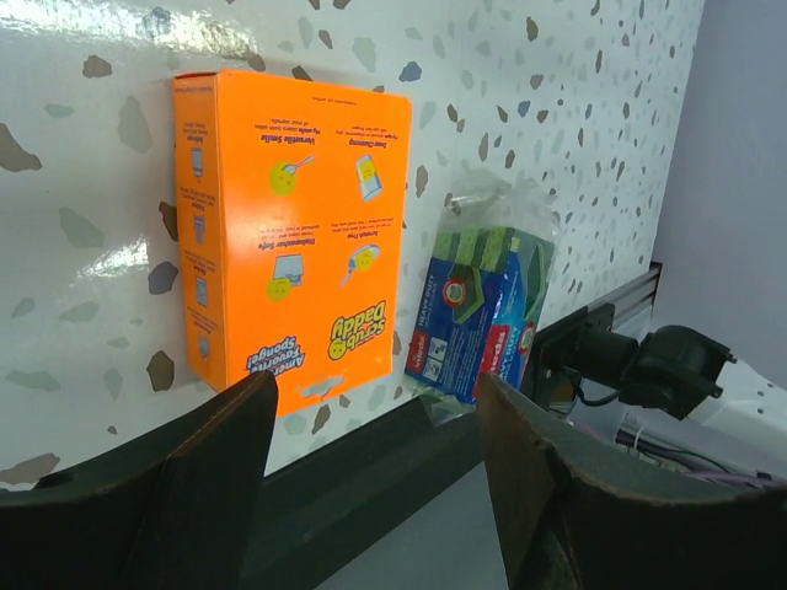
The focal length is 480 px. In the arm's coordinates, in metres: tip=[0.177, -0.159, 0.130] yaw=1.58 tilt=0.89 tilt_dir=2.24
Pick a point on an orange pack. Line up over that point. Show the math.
Orange pack: pixel (290, 165)
Where the gripper would land: (246, 310)
Error right in the picture ~ 0.025 m
Error up in the picture ~ 0.059 m
Picture right, in the arm's axes = (cos(yaw), sin(yaw)) = (cos(1.58), sin(1.58)) = (-0.009, 1.000)
Picture up, in the arm's axes = (-sin(yaw), cos(yaw)) = (-1.000, -0.009)
Move = error right * picture right + error up * picture up = 0.025 * (-0.009, 1.000) + 0.059 * (-1.000, -0.009) = (-0.059, 0.024) m
Goal = tip + move = (0.177, -0.159) + (-0.059, 0.024) = (0.118, -0.135) m
Length of the move = sqrt((-0.059)**2 + 0.024**2) = 0.064 m
Lined up to begin with (within 0.02 m)? 0.064 >= 0.02, so no
